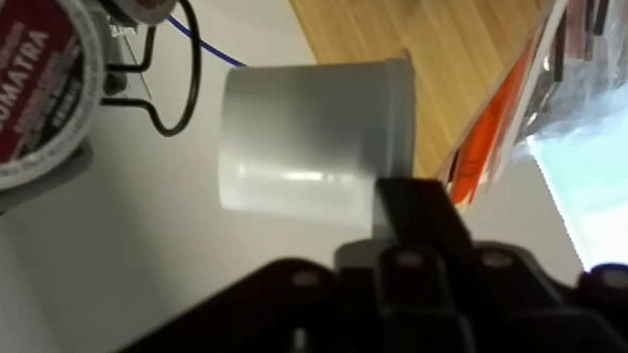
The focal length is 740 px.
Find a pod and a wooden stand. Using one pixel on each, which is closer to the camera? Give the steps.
Pod: at (303, 140), depth ≈ 17.8 cm
Wooden stand: at (388, 16), depth ≈ 29.1 cm
Compare the depths: 17.8 < 29.1
Answer: pod
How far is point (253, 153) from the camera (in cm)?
18.3
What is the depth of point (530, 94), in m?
0.340
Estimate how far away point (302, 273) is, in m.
0.119
